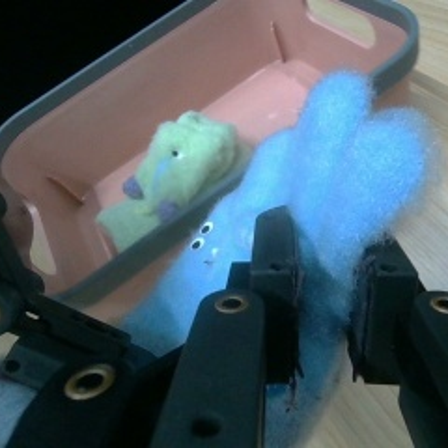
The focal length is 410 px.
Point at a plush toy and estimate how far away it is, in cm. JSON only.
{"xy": [189, 159], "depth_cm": 27.2}
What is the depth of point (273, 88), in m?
0.366
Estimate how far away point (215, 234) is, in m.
0.106
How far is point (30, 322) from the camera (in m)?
0.080
